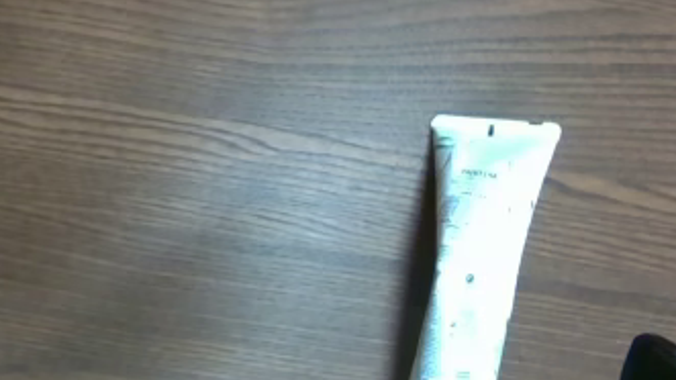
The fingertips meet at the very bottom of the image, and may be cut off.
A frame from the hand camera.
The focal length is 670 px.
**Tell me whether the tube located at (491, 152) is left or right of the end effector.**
For the tube located at (491, 152), it's right.

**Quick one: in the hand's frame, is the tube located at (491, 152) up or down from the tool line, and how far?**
The gripper should go 11.2 centimeters down.

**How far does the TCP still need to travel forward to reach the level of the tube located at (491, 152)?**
Looks like 28.5 centimeters.

